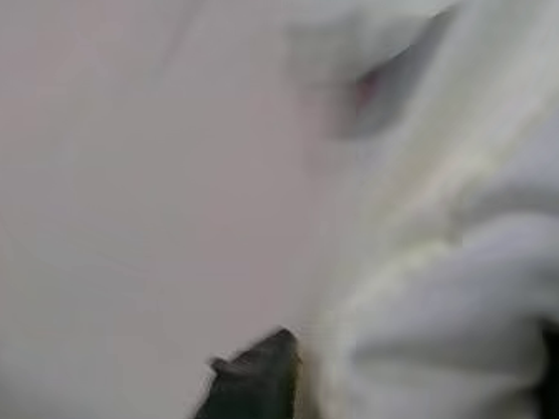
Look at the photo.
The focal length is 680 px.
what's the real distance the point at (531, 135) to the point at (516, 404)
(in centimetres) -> 3.4 cm
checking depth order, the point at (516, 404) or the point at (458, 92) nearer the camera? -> the point at (516, 404)
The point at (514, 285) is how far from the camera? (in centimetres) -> 7.8 cm
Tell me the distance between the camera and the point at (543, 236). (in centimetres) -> 7.7 cm
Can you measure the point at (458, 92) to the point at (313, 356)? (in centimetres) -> 4.8 cm
